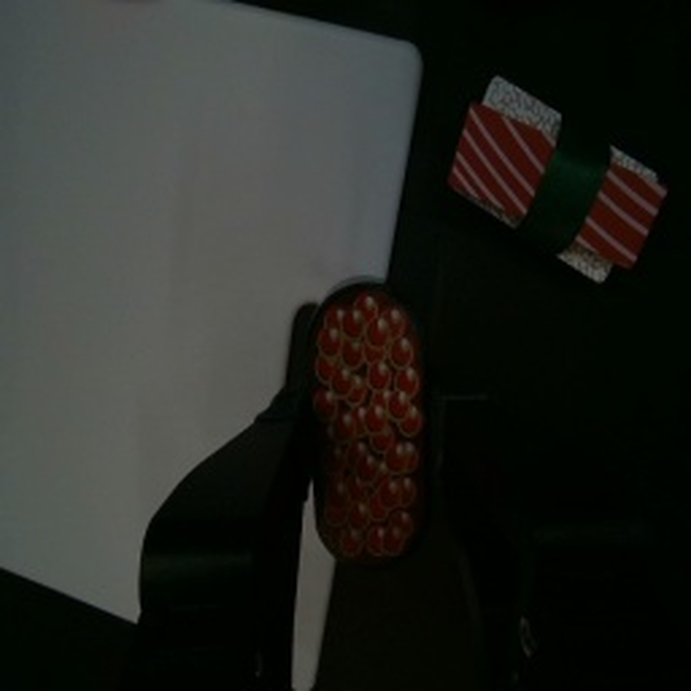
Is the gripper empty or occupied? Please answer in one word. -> Occupied
Is it the point at 419,373 or the cutting board at pixel 163,300 that's closer to the camera? -> The point at 419,373
does the point at 249,311 sit further than 600 millimeters away from the lens -> No
What's the as-the-crow-flies distance from the cutting board at pixel 163,300 to the point at 33,252? -> 87 millimeters
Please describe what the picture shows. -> A black gripper holds a toy piece of roe sushi over the edge of a white board, while another toy sushi piece with a striped red topping and a green band lies on a dark surface nearby.
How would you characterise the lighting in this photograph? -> The photograph is very dimly lit, with much of the scene in near darkness.
Depth comparison between the point at 608,352 and the point at 176,336: which is farther? -> The point at 176,336
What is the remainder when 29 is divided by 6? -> The remainder is five.
